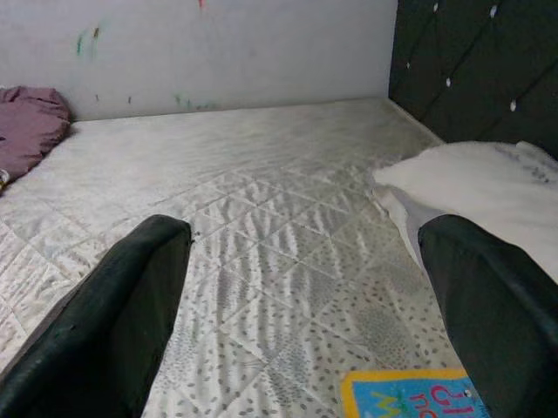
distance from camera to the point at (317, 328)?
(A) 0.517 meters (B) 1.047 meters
(A)
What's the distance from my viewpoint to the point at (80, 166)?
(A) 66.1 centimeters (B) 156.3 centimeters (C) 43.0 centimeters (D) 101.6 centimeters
(D)
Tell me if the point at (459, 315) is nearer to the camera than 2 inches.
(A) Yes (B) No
(B)
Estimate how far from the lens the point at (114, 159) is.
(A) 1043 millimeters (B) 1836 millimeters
(A)
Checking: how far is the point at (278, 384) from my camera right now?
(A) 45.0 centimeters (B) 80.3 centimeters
(A)
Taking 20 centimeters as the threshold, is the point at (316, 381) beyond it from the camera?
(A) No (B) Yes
(B)
